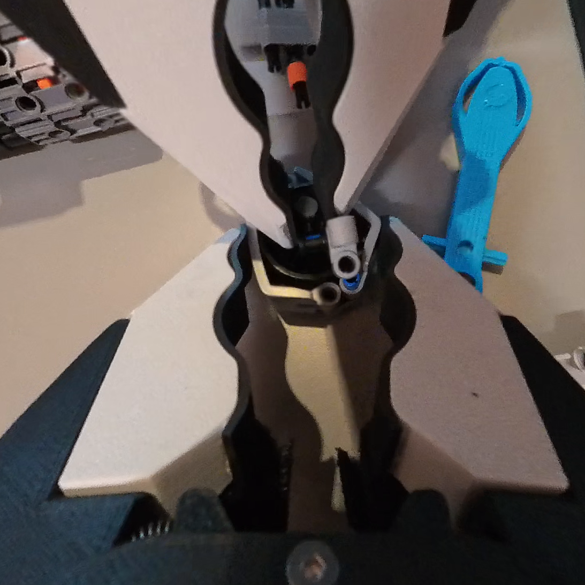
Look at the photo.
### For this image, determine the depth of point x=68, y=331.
around 16.0 cm

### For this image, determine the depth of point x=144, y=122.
around 7.9 cm

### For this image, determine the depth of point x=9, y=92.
around 13.4 cm

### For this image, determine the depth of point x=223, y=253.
around 11.5 cm

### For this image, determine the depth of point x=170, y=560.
around 5.3 cm

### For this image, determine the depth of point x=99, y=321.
around 15.9 cm

